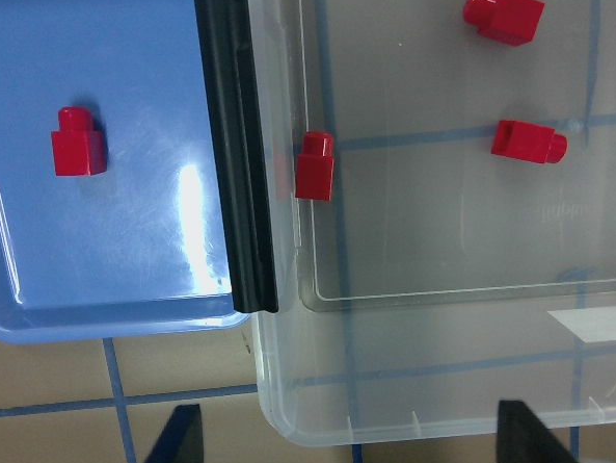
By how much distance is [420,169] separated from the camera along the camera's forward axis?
45.0 centimetres

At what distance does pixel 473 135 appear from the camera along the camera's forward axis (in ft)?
1.458

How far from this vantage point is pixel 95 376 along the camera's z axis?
1.600ft

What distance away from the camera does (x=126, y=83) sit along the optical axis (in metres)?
0.427

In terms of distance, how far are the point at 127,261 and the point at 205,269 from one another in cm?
7.4

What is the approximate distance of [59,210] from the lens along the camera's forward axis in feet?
1.474

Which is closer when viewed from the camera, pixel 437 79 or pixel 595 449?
pixel 437 79

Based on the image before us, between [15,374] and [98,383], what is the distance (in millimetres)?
83

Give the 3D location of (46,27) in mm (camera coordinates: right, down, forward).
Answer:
(-224, -175, 415)

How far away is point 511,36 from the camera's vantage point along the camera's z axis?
0.401 m

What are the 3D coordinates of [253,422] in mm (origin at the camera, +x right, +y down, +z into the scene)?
(-57, 201, 504)

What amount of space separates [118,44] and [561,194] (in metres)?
0.426

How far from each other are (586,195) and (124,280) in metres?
0.451

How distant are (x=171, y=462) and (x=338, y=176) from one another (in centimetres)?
35.6

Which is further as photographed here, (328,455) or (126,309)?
(328,455)

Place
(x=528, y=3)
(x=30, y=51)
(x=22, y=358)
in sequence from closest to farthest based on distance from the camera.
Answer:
(x=528, y=3) < (x=30, y=51) < (x=22, y=358)

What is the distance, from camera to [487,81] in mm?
434

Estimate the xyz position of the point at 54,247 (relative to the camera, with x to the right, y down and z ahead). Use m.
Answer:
(-0.240, 0.015, 0.456)

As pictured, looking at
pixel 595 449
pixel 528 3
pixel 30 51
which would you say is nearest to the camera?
pixel 528 3

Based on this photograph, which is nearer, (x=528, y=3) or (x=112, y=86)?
(x=528, y=3)

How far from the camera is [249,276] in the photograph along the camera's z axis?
27.6 cm

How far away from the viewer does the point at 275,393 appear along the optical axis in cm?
30.4

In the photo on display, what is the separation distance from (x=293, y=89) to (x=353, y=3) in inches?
3.47
